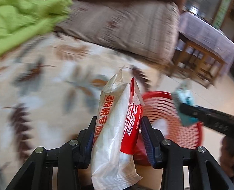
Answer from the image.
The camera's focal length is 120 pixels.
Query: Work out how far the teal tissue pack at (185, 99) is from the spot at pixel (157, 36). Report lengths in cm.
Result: The Euclidean distance from the teal tissue pack at (185, 99) to the spot at pixel (157, 36) measures 30.7 centimeters.
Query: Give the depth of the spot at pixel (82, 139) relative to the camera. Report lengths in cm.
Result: The spot at pixel (82, 139) has a depth from the camera of 8.2 centimeters.
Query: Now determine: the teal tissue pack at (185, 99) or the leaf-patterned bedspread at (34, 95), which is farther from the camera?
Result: Checking the teal tissue pack at (185, 99) against the leaf-patterned bedspread at (34, 95), the farther from the camera turns out to be the leaf-patterned bedspread.
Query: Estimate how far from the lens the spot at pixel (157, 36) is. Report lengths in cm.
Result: From the lens, the spot at pixel (157, 36) is about 40.2 centimeters away.
